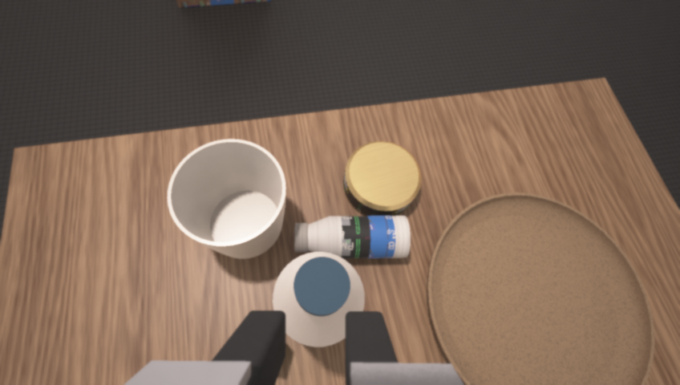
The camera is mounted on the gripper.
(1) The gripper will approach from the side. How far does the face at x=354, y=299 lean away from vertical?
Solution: 25°
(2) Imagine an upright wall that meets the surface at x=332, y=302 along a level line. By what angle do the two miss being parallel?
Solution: 90°
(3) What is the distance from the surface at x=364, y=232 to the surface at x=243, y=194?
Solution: 5.8 in
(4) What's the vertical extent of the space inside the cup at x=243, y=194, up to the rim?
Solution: 3.7 in
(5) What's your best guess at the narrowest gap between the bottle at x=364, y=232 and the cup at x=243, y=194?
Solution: 0.5 in
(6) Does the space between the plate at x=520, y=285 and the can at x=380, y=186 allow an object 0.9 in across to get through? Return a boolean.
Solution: true
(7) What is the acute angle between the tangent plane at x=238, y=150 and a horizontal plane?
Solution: 86°
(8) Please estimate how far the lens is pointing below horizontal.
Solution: 67°
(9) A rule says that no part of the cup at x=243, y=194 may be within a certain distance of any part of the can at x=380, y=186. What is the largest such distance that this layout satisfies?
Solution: 2.8 in
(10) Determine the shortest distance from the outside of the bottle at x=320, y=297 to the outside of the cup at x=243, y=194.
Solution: 1.6 in
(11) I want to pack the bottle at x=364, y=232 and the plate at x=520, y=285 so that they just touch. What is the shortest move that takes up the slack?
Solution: 1.0 in
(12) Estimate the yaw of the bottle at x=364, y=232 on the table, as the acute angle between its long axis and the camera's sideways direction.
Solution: 2°
